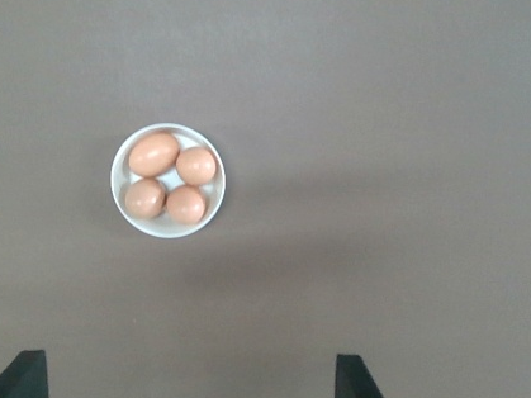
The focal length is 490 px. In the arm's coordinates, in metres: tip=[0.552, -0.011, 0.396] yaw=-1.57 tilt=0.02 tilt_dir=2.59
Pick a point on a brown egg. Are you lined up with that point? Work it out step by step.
Brown egg: at (153, 155)
Where the gripper would land: (219, 196)
Offset right in the image ≈ -0.069 m
Offset up in the image ≈ 0.044 m
Image right, in the arm's axes = (cos(yaw), sin(yaw)) = (cos(-1.57), sin(-1.57)) = (0.001, -1.000)
Image up, in the arm's axes = (-sin(yaw), cos(yaw)) = (1.000, 0.001)
Move = offset right × image right + offset up × image up = -0.069 × (0.001, -1.000) + 0.044 × (1.000, 0.001) = (0.044, 0.069) m
Goal = tip + move = (0.552, -0.011) + (0.044, 0.069) = (0.596, 0.058) m
Length of the move = √(0.044² + 0.069²) = 0.082 m
Lined up (within 0.02 m)? 0.082 ≥ 0.02, so no
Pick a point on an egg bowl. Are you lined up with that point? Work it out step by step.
Egg bowl: at (162, 227)
Where the gripper would land: (219, 196)
Offset right in the image ≈ -0.062 m
Offset up in the image ≈ -0.034 m
Image right, in the arm's axes = (cos(yaw), sin(yaw)) = (cos(-1.57), sin(-1.57)) = (0.001, -1.000)
Image up, in the arm's axes = (-sin(yaw), cos(yaw)) = (1.000, 0.001)
Move = offset right × image right + offset up × image up = -0.062 × (0.001, -1.000) + (-0.034) × (1.000, 0.001) = (-0.034, 0.062) m
Goal = tip + move = (0.552, -0.011) + (-0.034, 0.062) = (0.518, 0.051) m
Length of the move = √((-0.034)² + 0.062²) = 0.071 m
Lined up (within 0.02 m)? 0.071 ≥ 0.02, so no
